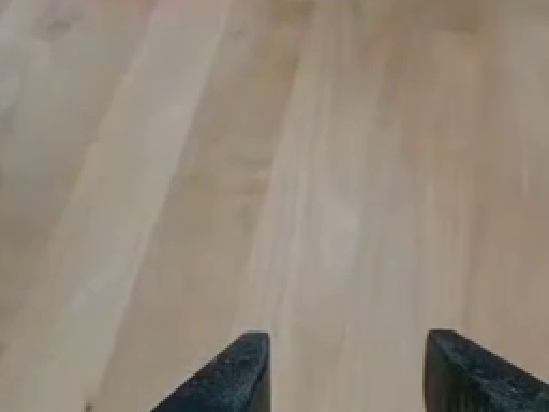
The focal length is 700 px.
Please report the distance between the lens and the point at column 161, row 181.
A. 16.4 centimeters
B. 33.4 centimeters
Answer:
B.
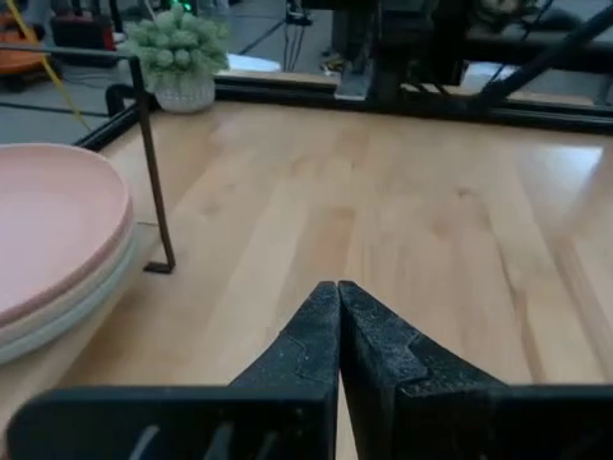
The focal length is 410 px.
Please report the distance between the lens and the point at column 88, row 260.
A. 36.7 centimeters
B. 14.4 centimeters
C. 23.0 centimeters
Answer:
C.
